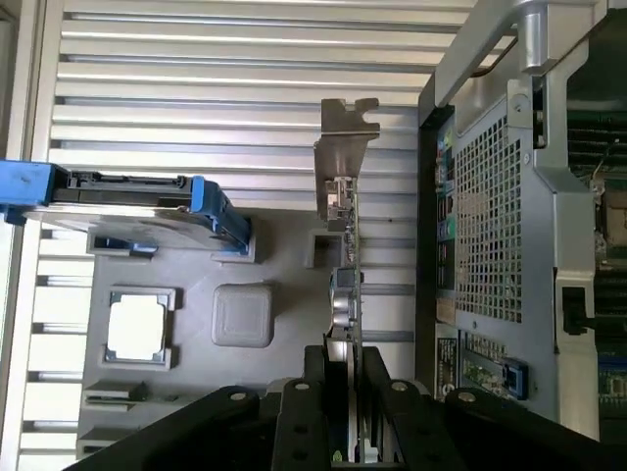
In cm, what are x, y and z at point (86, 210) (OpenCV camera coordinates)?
(-10.6, -1.4, 17.9)

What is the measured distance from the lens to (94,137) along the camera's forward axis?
13.57 inches

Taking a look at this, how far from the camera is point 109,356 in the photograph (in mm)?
304

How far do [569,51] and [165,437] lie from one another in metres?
0.23

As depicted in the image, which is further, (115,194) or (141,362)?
(141,362)

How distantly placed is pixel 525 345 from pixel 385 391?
11.1cm

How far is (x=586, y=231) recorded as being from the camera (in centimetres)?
16.3

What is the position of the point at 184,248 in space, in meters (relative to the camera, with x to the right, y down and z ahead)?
(-0.108, 0.007, 0.326)

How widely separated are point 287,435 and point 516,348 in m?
0.15

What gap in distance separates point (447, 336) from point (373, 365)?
0.21m

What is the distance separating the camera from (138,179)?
0.18 metres

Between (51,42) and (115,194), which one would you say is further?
(51,42)

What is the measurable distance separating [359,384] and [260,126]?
270mm

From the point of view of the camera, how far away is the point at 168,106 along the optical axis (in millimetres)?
348

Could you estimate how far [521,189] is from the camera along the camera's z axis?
190mm

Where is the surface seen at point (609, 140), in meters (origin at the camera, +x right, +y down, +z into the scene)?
(0.250, -0.083, 0.320)

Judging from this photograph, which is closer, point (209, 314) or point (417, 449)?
point (417, 449)

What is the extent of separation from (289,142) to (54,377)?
0.936ft

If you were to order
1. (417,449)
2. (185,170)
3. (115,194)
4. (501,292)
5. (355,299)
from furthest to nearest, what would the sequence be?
(185,170)
(501,292)
(115,194)
(355,299)
(417,449)

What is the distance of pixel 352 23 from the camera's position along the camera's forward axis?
13.95 inches

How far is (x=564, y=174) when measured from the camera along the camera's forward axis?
176 millimetres

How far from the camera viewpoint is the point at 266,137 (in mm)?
345

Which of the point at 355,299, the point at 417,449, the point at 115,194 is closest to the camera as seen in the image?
the point at 417,449
